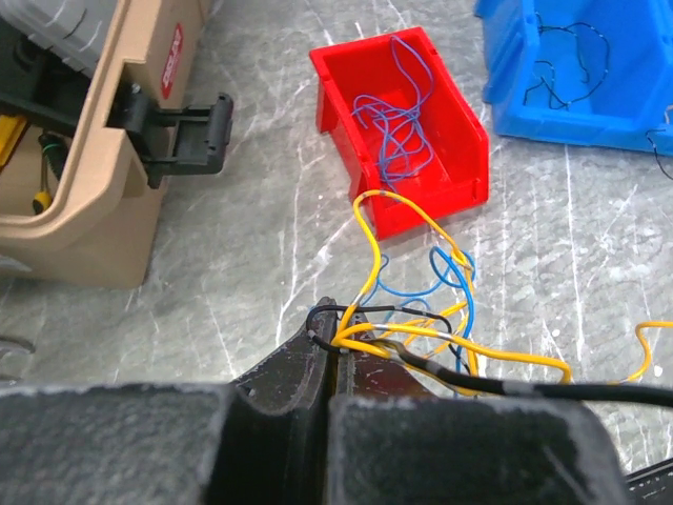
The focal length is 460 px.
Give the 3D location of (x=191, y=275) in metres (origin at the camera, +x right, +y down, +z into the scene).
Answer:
(-0.129, 0.020, 0.414)

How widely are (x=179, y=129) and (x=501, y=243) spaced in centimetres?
31.5

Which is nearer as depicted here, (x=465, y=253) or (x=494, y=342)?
(x=494, y=342)

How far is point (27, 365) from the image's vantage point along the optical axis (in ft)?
1.23

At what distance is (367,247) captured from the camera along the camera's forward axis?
438 mm

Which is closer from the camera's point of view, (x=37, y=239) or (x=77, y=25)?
(x=37, y=239)

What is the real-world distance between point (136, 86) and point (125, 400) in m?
0.31

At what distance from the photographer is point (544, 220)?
46.6 cm

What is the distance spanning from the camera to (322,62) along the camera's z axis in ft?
1.36

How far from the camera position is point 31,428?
33 mm

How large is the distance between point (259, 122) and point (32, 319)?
273 mm

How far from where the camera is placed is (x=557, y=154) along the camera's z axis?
500mm

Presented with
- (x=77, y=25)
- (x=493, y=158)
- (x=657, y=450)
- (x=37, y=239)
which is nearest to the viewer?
(x=37, y=239)

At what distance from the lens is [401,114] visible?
1.564 ft

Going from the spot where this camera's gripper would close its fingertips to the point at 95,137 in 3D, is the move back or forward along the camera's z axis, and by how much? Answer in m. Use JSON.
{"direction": "forward", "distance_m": 0.109}

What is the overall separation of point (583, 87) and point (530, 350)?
0.34m

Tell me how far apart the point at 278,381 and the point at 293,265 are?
1.133ft

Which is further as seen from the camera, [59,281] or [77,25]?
[59,281]

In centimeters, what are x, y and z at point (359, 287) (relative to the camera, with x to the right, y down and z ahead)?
(2.2, 3.3, 42.3)

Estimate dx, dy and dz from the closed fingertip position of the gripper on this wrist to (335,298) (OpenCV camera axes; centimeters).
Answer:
(-0.2, 2.3, 26.7)

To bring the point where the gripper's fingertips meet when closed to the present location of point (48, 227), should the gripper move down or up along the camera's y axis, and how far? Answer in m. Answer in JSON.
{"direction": "up", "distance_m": 0.031}

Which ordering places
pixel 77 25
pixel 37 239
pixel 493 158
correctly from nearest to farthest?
pixel 37 239 → pixel 77 25 → pixel 493 158

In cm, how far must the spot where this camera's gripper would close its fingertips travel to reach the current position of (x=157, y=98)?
23.9

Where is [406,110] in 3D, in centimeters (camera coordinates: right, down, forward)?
(7.6, -15.2, 48.5)

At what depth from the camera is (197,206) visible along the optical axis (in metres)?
0.44

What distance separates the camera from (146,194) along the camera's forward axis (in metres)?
0.38

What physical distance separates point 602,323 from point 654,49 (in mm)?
276
